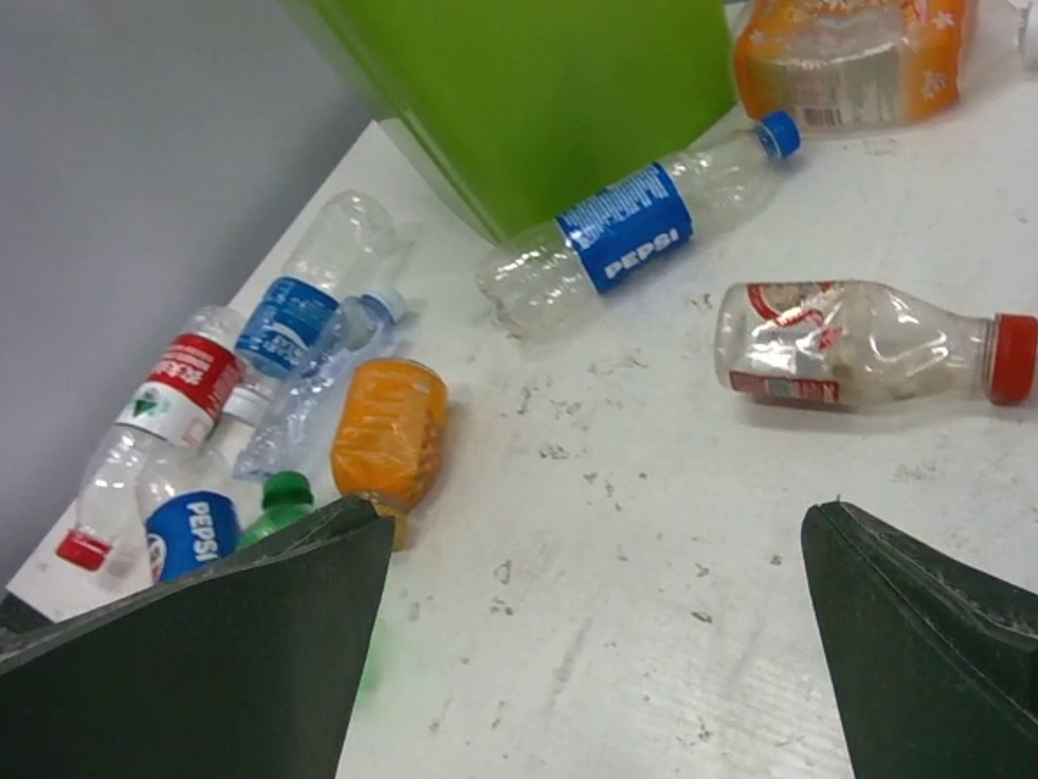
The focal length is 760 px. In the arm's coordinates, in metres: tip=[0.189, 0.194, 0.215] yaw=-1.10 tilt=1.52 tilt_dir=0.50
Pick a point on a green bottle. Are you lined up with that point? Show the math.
Green bottle: pixel (286, 490)
Going straight down, the gripper lands at: (818, 759)
Offset right in the picture ~ -0.306 m
Offset up in the picture ~ 0.183 m
Picture right, in the arm's axes = (cos(yaw), sin(yaw)) = (cos(-1.10), sin(-1.10)) = (0.454, -0.891)
Picture up, in the arm's axes = (-sin(yaw), cos(yaw)) = (0.891, 0.454)
Move = offset right * picture right + offset up * picture up = -0.306 * (0.454, -0.891) + 0.183 * (0.891, 0.454) = (0.024, 0.356) m
New position = tip + move = (0.189, 0.194) + (0.024, 0.356) = (0.213, 0.550) m
Distance to move = sqrt(0.024**2 + 0.356**2) = 0.357 m
Lined up (within 0.02 m)? 0.357 >= 0.02, so no
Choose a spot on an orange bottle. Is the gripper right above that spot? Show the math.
Orange bottle: pixel (388, 437)
Going straight down, the gripper lands at: (818, 759)
Offset right in the picture ~ -0.221 m
Offset up in the picture ~ 0.194 m
Picture right, in the arm's axes = (cos(yaw), sin(yaw)) = (cos(-1.10), sin(-1.10)) = (0.454, -0.891)
Picture up, in the arm's axes = (-sin(yaw), cos(yaw)) = (0.891, 0.454)
Move = offset right * picture right + offset up * picture up = -0.221 * (0.454, -0.891) + 0.194 * (0.891, 0.454) = (0.073, 0.285) m
New position = tip + move = (0.189, 0.194) + (0.073, 0.285) = (0.262, 0.479) m
Distance to move = sqrt(0.073**2 + 0.285**2) = 0.294 m
Lined up (within 0.02 m)? 0.294 >= 0.02, so no
